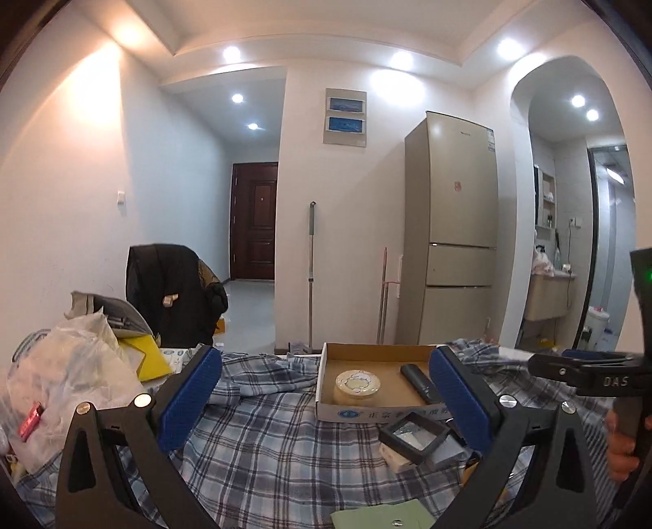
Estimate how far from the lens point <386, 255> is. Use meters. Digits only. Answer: 1.7
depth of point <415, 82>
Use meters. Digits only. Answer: 1.6
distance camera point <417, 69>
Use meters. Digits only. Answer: 1.5
